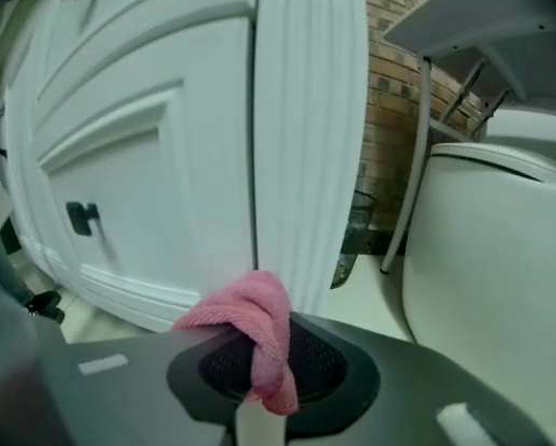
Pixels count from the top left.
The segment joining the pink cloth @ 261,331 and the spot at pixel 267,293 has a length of 2.3 centimeters.
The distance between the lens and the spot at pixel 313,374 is 6.9 centimeters.
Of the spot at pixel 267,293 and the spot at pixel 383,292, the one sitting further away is the spot at pixel 383,292.
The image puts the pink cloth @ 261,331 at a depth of 8.2 centimeters.
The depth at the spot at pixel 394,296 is 38.8 centimeters.
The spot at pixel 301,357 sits 8.2 centimeters from the camera.
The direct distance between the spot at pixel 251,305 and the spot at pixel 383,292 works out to 47.6 centimeters.
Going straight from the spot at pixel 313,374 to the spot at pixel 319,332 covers 2.8 centimeters.
